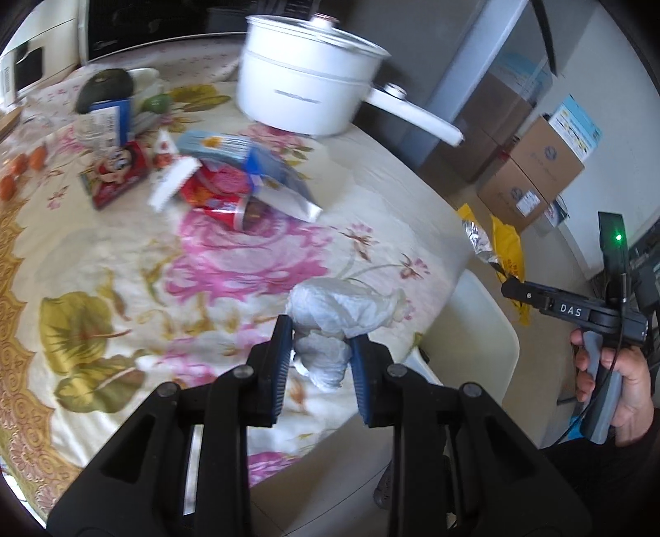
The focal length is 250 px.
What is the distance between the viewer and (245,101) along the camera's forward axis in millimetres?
340

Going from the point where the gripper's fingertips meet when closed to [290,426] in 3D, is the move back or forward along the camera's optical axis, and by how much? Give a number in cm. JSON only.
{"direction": "forward", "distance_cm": 4.3}

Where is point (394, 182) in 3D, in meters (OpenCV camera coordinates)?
(0.123, -0.126, 0.385)

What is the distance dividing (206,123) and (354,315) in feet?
1.253

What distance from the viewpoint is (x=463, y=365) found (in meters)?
0.466

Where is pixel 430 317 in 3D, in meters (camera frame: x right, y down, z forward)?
(0.127, 0.065, 0.263)

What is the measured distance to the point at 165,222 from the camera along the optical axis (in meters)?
0.232

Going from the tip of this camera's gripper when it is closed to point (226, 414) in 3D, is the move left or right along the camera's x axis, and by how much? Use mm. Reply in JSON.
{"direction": "left", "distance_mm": 25}

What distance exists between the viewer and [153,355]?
0.167m

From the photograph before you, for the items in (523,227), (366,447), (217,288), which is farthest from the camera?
(523,227)

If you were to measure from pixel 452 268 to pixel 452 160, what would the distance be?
106.8cm

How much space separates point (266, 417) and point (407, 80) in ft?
2.029

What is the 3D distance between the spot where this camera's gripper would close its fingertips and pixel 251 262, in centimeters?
12.8

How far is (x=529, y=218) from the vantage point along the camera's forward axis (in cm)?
94.8

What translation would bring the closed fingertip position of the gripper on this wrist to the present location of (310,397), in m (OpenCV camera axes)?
(-0.007, 0.078, 0.057)

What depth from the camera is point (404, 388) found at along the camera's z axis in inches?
2.69

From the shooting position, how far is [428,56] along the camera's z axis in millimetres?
367

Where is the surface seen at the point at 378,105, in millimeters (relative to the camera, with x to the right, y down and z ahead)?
(104, -271, 376)

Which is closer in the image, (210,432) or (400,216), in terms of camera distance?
(210,432)

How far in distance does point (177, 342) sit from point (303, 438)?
13.2 cm

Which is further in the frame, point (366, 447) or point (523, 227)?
point (523, 227)

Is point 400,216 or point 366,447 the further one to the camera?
point 366,447

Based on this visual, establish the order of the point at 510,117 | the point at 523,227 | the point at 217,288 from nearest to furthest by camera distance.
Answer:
the point at 217,288, the point at 510,117, the point at 523,227

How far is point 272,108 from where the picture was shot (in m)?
0.324

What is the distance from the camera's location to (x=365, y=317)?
0.364 ft

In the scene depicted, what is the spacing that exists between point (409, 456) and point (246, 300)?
0.194 meters

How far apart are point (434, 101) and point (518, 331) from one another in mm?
894
